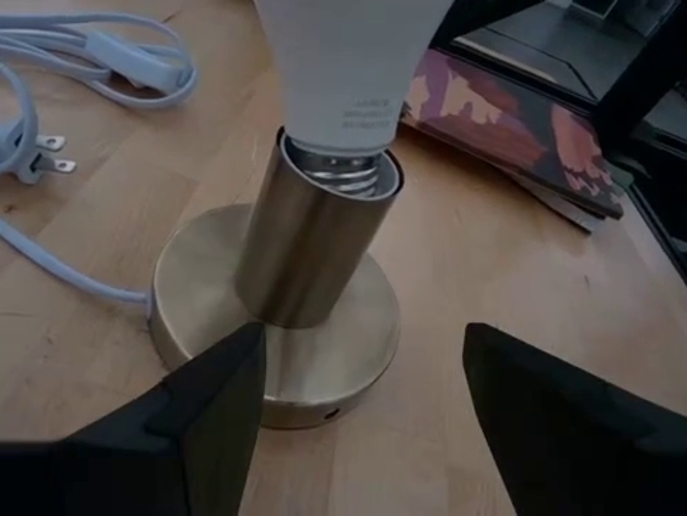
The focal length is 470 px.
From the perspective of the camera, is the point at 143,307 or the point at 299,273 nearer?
the point at 299,273

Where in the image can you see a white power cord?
[3, 129]

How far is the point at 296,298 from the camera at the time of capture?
0.155 meters

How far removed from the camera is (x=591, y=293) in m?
0.290

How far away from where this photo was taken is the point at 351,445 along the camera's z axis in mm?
162

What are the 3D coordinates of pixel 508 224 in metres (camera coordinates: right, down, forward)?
(0.109, -0.022, 0.313)

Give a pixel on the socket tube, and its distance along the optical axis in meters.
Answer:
[309,237], 0.137 meters

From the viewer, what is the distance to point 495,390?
9.1 cm

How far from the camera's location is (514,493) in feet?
0.280

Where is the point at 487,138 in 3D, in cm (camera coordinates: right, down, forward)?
(10.4, -8.7, 34.4)

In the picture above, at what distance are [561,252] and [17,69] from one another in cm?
34.2

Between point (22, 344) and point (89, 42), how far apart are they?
193mm

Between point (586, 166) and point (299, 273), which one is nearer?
point (299, 273)

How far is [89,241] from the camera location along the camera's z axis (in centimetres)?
18.0

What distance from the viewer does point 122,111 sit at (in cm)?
24.9

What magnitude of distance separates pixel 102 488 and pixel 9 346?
13.1 centimetres

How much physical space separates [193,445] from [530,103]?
43.9 centimetres

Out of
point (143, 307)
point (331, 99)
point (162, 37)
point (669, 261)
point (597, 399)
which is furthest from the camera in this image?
point (669, 261)

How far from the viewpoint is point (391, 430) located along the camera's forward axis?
0.172 m
